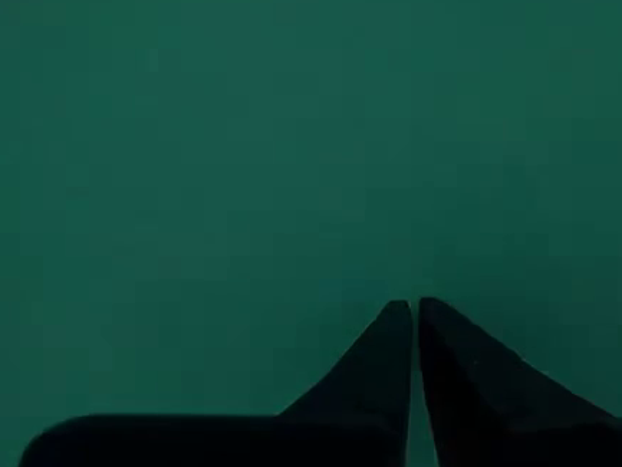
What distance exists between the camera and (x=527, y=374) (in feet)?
0.213

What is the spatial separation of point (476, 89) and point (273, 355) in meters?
0.085

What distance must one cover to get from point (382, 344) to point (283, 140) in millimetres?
68

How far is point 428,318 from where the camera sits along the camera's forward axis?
91 millimetres

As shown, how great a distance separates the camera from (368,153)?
120mm

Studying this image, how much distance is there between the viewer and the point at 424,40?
0.117 meters

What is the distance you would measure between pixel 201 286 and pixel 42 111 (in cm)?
7.8

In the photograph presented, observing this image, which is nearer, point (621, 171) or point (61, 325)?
point (621, 171)

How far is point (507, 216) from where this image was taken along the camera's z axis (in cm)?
10.8

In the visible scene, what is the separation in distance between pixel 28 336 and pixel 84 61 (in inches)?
3.32

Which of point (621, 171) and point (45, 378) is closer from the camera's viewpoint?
point (621, 171)

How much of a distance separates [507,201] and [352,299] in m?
0.045

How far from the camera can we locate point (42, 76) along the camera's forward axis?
6.11 inches

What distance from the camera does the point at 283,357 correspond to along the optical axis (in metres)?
0.122

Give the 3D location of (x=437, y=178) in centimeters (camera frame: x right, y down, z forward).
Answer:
(3.2, -1.4, 11.4)

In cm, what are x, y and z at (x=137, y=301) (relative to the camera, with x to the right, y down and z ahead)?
(-4.8, 1.9, 13.7)

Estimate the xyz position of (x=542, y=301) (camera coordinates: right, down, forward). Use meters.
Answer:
(0.054, 0.016, 0.104)

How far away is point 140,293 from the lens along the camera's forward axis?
13.7 centimetres

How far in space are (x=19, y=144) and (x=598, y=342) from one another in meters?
0.174

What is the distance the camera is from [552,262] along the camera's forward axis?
0.104 metres
